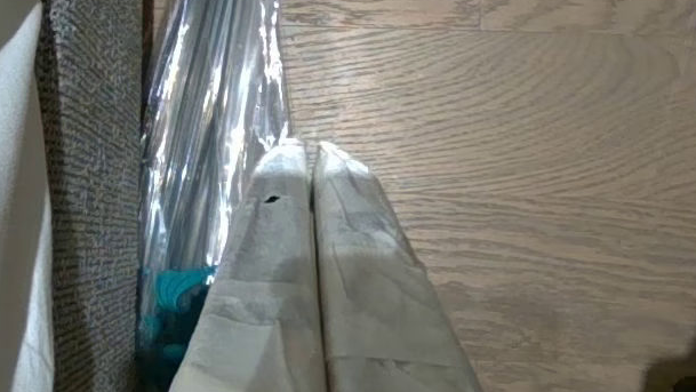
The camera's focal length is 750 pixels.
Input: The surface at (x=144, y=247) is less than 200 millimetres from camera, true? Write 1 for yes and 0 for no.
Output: 0
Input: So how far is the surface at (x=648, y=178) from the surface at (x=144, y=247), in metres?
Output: Somewhere around 0.402 metres.
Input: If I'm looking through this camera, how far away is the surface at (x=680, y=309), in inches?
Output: About 25.0 inches.
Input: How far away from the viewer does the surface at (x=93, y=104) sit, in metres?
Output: Maybe 0.329 metres.
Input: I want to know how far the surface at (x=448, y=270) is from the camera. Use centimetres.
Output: I'd estimate 61.4 centimetres.
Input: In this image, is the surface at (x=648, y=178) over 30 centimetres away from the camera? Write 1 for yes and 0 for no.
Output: 1
